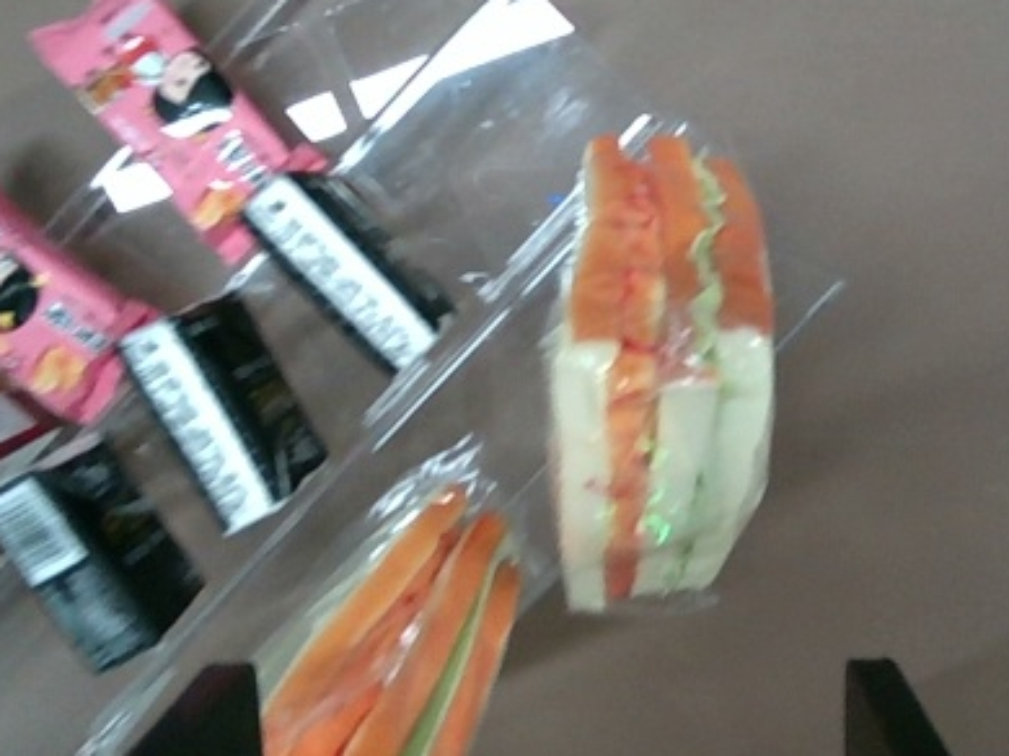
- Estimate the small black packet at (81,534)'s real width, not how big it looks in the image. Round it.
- About 5 centimeters
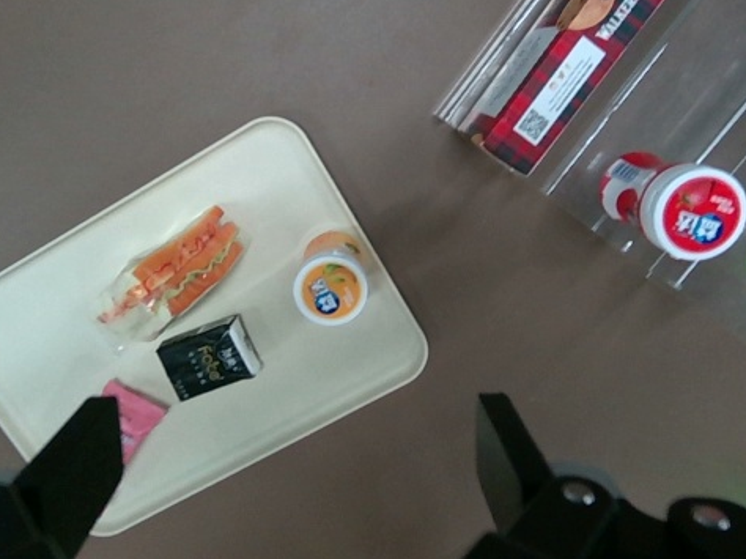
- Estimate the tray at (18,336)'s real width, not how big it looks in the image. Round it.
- About 27 centimeters
